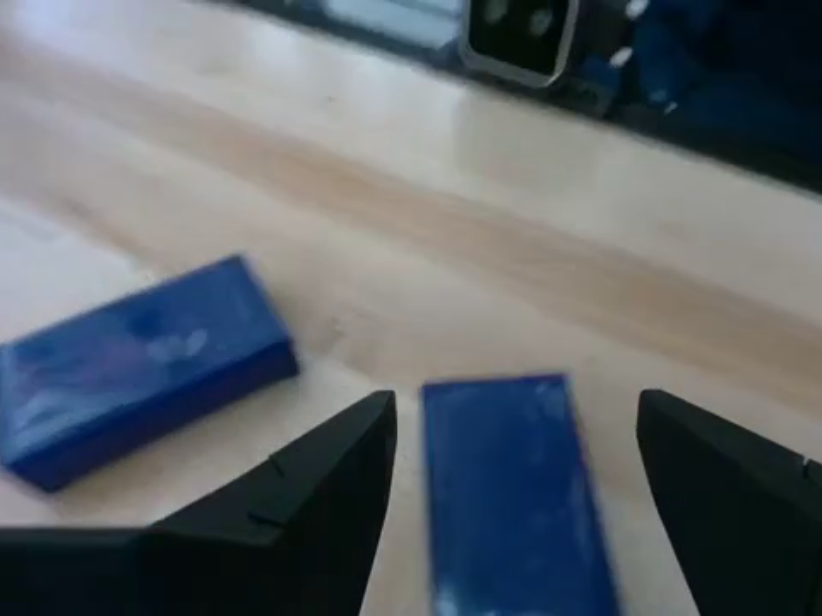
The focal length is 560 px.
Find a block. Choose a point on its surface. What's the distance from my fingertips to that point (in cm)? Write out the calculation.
Where the fingertips would meet: pixel (522, 410), depth ≈ 11.0 cm
Block: pixel (516, 488), depth ≈ 11.0 cm
Forward = object depth − fingertip depth = 11.0 − 11.0 = 0.0 cm
Right of the fingertips ≈ -0.1 cm
Down from the fingertips ≈ 1.6 cm
Distance = √(forward² + right² + down²) = √(0.0² + (-0.1)² + 1.6²) = 1.6 cm
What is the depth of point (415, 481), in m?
0.126
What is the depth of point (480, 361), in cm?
14.7
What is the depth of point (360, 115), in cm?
21.2
